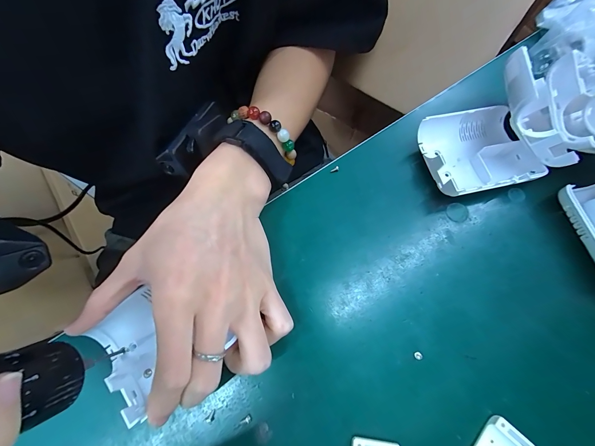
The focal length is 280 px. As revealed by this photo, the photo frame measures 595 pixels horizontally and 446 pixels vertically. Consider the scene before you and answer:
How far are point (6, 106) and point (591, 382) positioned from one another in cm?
45.1

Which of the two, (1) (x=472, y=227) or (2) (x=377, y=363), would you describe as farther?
(1) (x=472, y=227)

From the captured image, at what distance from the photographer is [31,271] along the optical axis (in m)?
0.16

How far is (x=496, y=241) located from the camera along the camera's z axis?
0.22 meters

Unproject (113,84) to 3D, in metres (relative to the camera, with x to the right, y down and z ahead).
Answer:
(-0.141, -0.105, 0.213)

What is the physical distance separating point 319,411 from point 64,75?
0.962 feet

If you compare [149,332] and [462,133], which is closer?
[149,332]

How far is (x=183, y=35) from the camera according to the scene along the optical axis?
0.20 metres

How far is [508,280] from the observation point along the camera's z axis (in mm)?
205

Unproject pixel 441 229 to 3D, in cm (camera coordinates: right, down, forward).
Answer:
(11.4, 0.5, 22.0)

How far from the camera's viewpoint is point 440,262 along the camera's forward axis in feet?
0.69

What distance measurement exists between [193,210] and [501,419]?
23.0cm

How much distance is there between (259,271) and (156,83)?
0.16 m

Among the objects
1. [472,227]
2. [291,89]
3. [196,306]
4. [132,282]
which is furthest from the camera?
[291,89]

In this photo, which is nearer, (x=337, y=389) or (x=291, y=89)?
(x=337, y=389)

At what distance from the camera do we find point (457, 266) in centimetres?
20.8

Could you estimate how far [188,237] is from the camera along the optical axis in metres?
0.17

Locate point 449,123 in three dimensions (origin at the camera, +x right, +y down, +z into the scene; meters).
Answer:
(0.126, -0.082, 0.231)

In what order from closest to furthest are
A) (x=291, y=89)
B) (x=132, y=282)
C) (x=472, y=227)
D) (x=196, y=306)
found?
(x=196, y=306) < (x=132, y=282) < (x=472, y=227) < (x=291, y=89)

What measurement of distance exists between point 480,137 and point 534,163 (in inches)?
1.79

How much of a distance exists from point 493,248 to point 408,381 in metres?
0.12

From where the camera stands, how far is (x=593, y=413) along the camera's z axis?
6.85 inches

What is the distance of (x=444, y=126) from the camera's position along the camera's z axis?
9.10 inches
